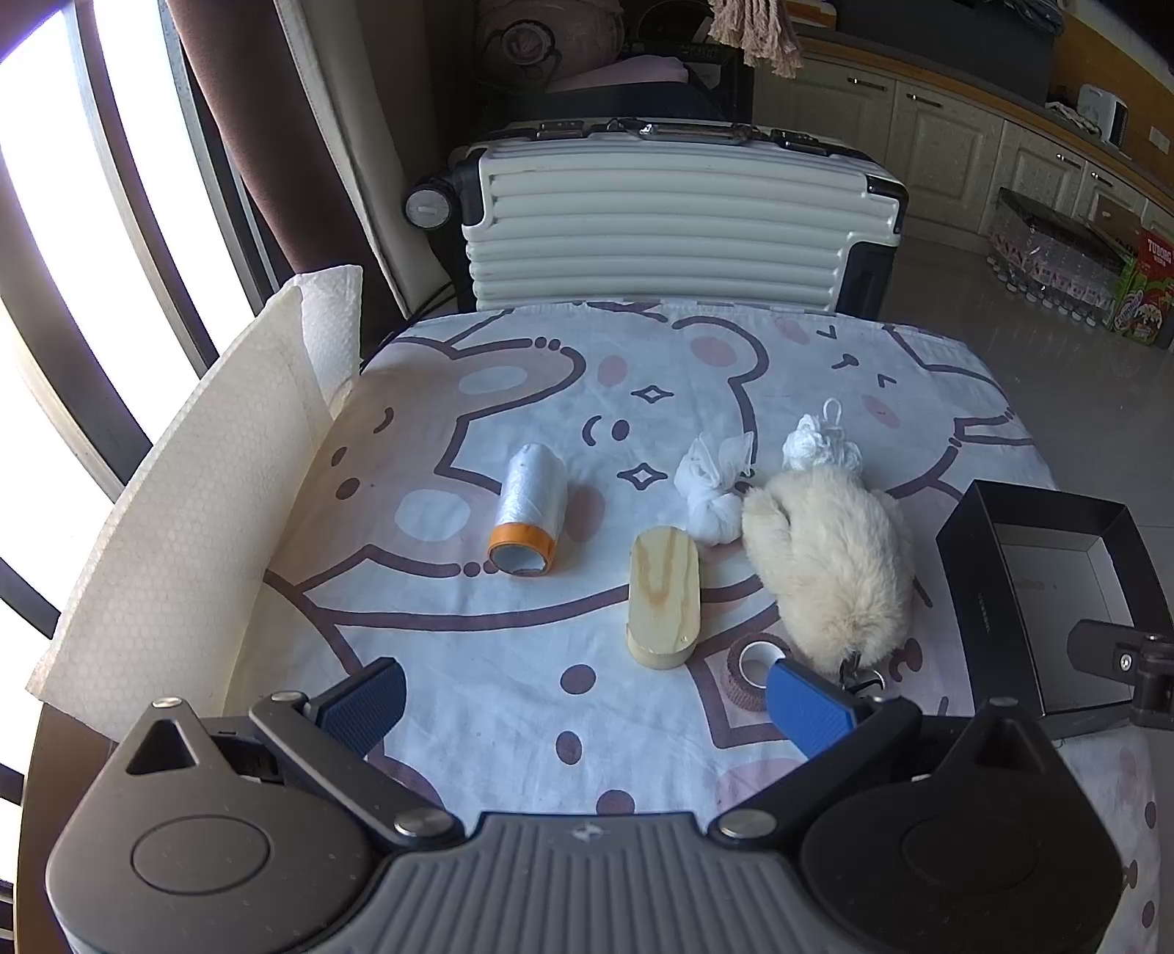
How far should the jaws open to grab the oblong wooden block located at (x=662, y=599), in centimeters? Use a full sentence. Width-wise, the oblong wooden block located at (x=662, y=599) comes in at 4.5 centimeters.
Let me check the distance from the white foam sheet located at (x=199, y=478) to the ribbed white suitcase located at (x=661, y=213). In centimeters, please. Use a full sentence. The distance from the white foam sheet located at (x=199, y=478) to the ribbed white suitcase located at (x=661, y=213) is 48.1 centimeters.
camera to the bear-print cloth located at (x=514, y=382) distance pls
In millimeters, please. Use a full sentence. The bear-print cloth located at (x=514, y=382) sits 505 millimeters from the camera.
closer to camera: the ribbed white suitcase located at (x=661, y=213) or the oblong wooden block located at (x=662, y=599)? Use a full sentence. Looking at the ribbed white suitcase located at (x=661, y=213) and the oblong wooden block located at (x=662, y=599), the camera sits closer to the oblong wooden block.
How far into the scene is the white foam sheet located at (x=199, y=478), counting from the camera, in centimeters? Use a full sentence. The range from the camera to the white foam sheet located at (x=199, y=478) is 30.9 centimeters.
